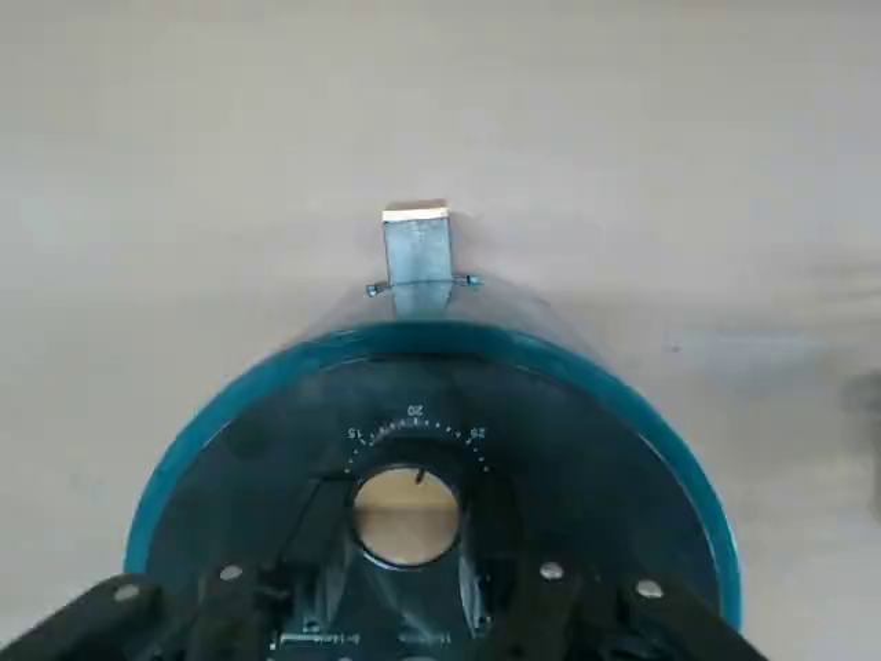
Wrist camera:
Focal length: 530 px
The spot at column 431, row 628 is 26.6cm above the table.
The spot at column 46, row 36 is 0.0cm above the table.
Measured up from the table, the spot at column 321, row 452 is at 26.6cm.
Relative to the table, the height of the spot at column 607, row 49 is 0.0cm.
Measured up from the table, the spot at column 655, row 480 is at 26.4cm.
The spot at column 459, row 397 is 26.6cm above the table.
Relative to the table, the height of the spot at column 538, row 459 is 26.5cm.
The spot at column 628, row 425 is 26.4cm above the table.
